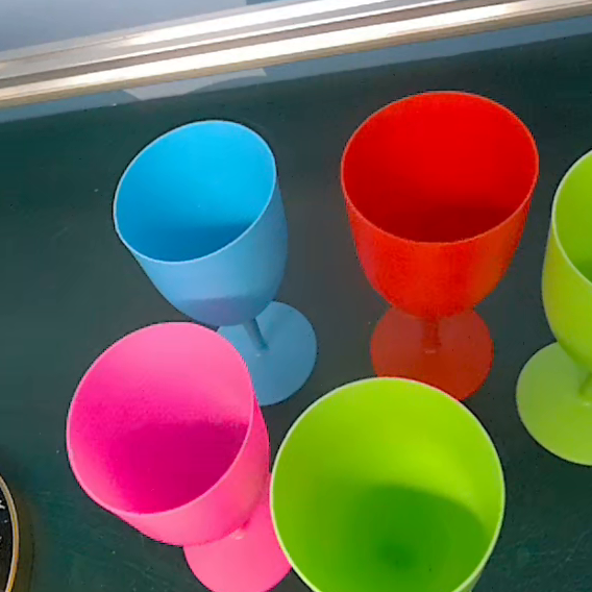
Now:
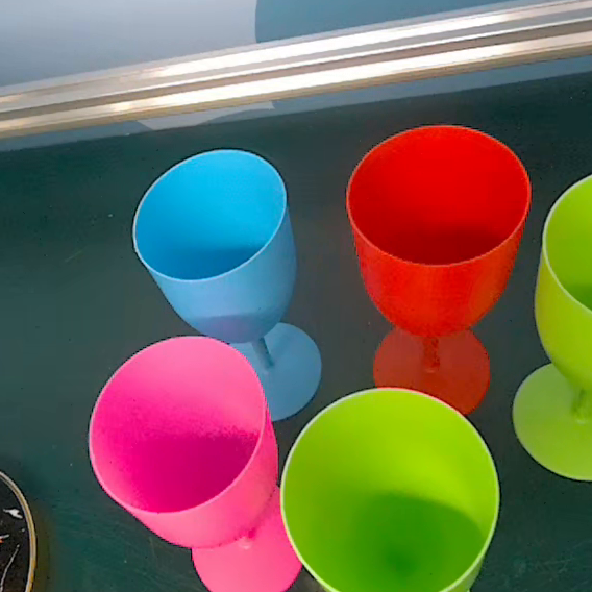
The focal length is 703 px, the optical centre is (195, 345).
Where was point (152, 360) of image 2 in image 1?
[133, 348]
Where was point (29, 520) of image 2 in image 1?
[12, 510]
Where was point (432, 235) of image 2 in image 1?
[431, 209]
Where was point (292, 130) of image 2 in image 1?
[285, 98]
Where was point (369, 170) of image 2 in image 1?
[364, 140]
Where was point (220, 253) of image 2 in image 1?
[206, 232]
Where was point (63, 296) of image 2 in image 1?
[47, 276]
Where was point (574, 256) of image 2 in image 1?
[585, 231]
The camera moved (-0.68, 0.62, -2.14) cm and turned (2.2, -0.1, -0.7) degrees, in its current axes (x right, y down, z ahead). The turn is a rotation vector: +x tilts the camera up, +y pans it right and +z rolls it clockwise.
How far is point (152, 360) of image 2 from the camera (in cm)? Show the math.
Same point in image 1: (133, 348)
Lens distortion: small
Without the rotation = (133, 348) rotated by (-2.2, 0.1, 0.7) degrees = (134, 374)
Parallax in x = 134 - 152 = -18 px
Pixels from centre = 134 - 195 = -61 px
Depth = (focal length · move right - pixels from centre · move ahead) / parallax = (703 · (-0.68) - (-61) · (-2.14)) / (-18) = (-478.04 - 130.54) / (-18) = -608.58 / (-18) = 33.8 cm
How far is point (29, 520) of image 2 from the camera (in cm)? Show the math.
Same point in image 1: (12, 510)
Lens distortion: small, but non-square pixels can throw off triangulation
Estimated depth ≈ 48.4 cm
